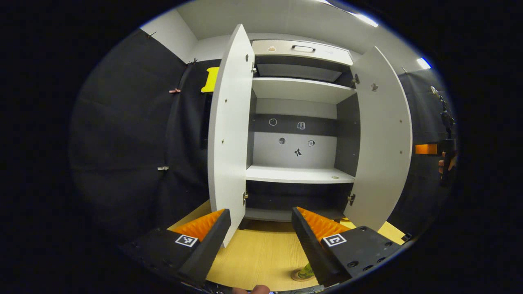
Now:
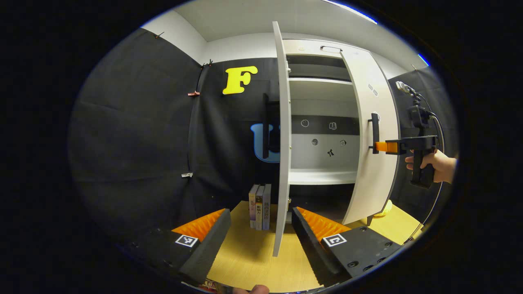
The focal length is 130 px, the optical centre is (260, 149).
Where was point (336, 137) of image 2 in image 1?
[304, 137]
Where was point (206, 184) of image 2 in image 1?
[180, 177]
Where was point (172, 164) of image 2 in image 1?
[150, 157]
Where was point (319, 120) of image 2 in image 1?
[287, 120]
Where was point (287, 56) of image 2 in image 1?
[257, 56]
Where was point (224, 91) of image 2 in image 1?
[202, 89]
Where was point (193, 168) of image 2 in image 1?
[169, 162]
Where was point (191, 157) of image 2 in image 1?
[168, 151]
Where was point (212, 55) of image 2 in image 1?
[198, 54]
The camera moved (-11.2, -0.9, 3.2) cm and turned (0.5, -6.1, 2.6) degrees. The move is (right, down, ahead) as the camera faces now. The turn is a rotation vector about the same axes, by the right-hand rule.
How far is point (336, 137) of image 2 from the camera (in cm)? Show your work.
Same point in image 1: (304, 137)
Lens distortion: too large to triangulate
Estimated depth: about 66.5 cm
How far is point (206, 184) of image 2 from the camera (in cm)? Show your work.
Same point in image 1: (180, 177)
Lens distortion: too large to triangulate
Estimated depth: about 91.1 cm
